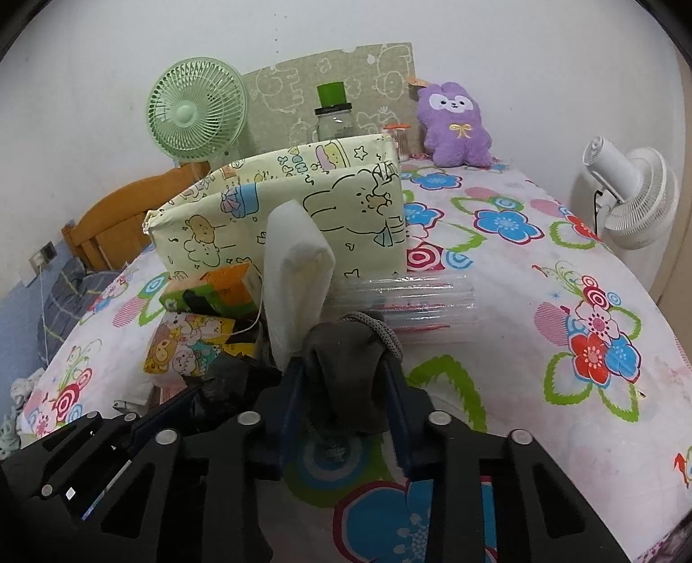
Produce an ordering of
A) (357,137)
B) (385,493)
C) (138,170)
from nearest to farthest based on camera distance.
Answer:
(385,493), (357,137), (138,170)

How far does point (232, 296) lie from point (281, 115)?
580 millimetres

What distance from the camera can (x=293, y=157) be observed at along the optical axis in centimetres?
27.6

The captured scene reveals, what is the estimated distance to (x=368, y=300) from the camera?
0.567 feet

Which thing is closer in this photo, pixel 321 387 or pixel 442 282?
pixel 321 387

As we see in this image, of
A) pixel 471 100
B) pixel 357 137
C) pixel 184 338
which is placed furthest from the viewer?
pixel 471 100

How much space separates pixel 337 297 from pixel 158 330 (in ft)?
0.40

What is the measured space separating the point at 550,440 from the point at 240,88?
57.1cm

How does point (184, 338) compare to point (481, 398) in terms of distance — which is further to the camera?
point (184, 338)

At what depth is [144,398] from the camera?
0.14m

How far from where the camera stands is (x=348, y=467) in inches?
4.25

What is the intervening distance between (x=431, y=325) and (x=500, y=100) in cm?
63.2

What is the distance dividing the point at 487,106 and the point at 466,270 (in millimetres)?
540

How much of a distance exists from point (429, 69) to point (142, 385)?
709 millimetres

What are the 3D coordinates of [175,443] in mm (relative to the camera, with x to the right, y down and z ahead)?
(-49, 46, 58)

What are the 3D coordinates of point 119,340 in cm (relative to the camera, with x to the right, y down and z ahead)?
(-24.0, 5.9, 21.7)

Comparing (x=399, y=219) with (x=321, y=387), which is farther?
(x=399, y=219)

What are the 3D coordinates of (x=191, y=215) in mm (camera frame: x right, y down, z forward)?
(-103, -46, 163)

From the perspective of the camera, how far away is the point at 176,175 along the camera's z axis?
62.4 cm

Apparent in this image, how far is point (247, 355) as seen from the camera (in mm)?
140

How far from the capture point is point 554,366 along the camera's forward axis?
123 millimetres

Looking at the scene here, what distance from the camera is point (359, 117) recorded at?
0.56 metres

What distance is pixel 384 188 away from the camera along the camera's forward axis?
144 millimetres
